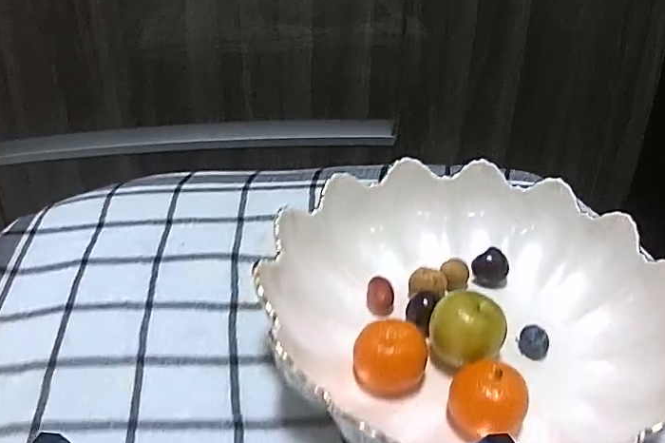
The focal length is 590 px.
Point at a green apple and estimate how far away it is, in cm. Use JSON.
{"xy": [466, 327], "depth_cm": 32.6}
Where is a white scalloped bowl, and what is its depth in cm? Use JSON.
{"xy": [609, 383], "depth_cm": 32.7}
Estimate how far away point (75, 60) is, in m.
0.69
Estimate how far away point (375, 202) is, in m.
0.43
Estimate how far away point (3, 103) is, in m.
0.72
